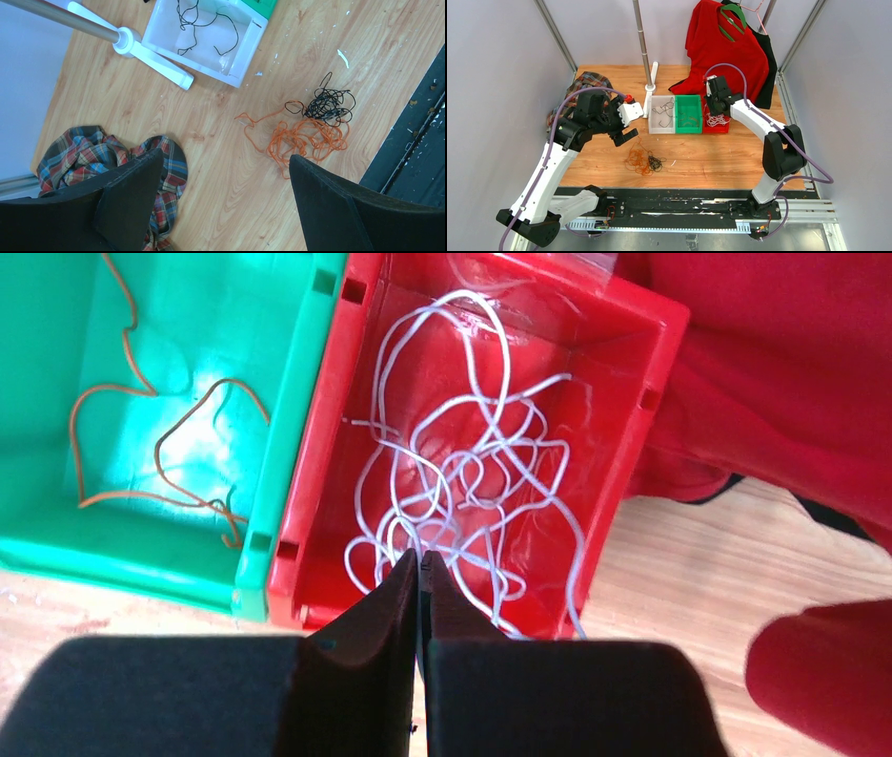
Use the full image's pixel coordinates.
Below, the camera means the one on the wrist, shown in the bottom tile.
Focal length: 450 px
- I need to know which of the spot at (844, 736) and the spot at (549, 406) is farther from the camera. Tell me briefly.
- The spot at (549, 406), by depth.
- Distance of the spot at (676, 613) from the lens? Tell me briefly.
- Its depth is about 28.0cm.
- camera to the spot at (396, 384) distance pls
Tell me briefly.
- I'd say 22.2cm.
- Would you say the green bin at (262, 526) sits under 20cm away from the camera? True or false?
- true
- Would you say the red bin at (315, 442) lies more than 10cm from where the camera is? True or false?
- true
